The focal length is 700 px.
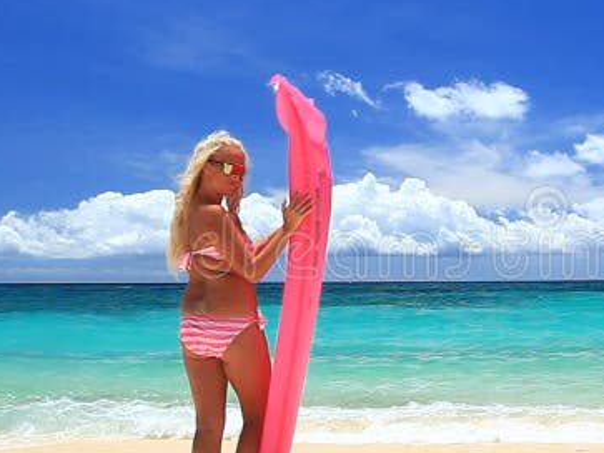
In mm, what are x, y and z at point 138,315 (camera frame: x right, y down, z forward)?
(-5153, 2931, 24513)

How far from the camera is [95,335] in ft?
58.2

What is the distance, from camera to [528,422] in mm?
6589

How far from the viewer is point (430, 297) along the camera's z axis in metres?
36.9

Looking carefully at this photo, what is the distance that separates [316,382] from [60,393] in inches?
122

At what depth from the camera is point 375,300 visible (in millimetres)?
33161

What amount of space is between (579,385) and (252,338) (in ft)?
21.3

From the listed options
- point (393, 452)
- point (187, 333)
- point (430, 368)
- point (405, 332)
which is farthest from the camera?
point (405, 332)

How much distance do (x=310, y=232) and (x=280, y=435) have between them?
39.6 inches

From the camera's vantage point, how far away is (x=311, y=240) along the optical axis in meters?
3.50

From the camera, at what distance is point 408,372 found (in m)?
10.2

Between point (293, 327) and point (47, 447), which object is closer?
point (293, 327)

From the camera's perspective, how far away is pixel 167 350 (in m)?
14.1

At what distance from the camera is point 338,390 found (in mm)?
8919

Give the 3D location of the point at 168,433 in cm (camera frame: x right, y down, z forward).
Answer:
(-117, 190, 680)

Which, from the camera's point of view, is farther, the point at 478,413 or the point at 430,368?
the point at 430,368

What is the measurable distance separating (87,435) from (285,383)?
13.5 ft

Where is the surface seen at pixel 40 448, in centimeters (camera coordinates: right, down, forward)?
(-207, 181, 625)

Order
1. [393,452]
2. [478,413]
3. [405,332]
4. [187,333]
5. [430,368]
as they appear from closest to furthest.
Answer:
[187,333], [393,452], [478,413], [430,368], [405,332]

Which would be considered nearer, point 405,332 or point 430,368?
point 430,368

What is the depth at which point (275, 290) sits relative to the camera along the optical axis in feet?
175

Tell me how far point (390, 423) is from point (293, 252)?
3901mm

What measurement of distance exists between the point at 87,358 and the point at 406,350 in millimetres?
5556
